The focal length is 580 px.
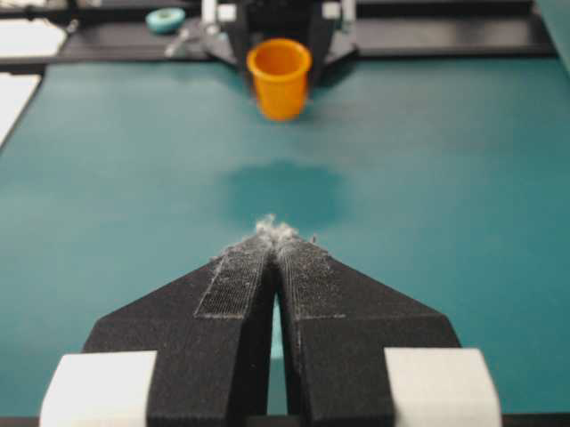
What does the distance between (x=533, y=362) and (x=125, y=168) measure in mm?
434

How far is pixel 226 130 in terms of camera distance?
0.674 m

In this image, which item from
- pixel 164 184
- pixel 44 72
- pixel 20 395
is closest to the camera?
pixel 20 395

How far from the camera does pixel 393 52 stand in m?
0.798

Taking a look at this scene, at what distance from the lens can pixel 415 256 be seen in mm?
503

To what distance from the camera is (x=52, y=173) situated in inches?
24.30

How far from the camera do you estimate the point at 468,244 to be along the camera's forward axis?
1.686 ft

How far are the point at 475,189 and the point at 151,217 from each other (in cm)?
31.8

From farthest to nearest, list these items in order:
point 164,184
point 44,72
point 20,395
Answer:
point 44,72 → point 164,184 → point 20,395

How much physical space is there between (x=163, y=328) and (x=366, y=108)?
662 mm

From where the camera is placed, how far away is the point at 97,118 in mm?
705

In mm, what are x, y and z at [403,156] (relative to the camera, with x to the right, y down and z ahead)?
(130, -71, 620)

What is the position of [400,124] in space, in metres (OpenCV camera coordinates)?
(0.138, -0.114, 0.674)

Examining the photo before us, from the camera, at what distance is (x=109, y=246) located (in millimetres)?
524

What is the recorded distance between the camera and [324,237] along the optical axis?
52.6 cm

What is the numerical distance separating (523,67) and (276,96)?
37.3 cm

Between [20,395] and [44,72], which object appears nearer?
[20,395]

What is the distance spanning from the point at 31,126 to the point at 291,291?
2.249ft

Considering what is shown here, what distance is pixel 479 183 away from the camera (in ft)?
1.909

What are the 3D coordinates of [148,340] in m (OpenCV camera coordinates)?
(-0.016, 0.014, 0.070)

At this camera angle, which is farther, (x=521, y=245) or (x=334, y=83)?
(x=334, y=83)

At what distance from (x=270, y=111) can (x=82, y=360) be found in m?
0.585

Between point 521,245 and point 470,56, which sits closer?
point 521,245
